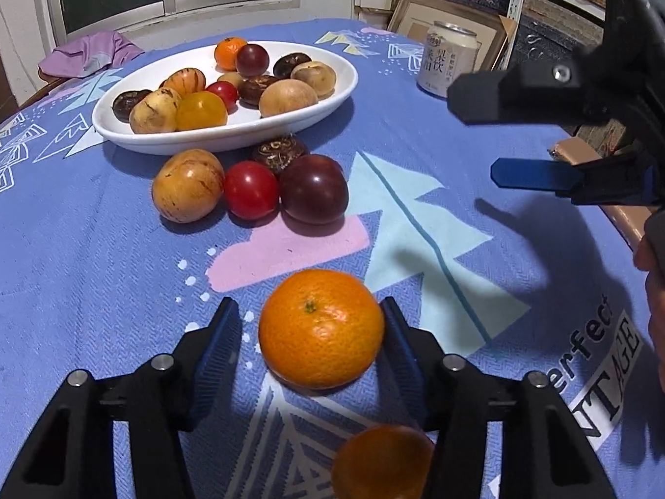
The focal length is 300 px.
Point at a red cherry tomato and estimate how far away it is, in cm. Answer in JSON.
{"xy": [250, 183], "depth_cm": 15.9}
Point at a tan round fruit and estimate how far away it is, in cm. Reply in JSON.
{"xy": [187, 188], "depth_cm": 14.7}
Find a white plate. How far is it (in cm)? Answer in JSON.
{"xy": [244, 128], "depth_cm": 17.5}
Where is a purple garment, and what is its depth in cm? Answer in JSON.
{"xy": [92, 53], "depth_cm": 68.8}
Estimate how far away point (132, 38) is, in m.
0.943
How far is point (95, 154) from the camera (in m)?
0.226
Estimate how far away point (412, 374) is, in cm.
7.5
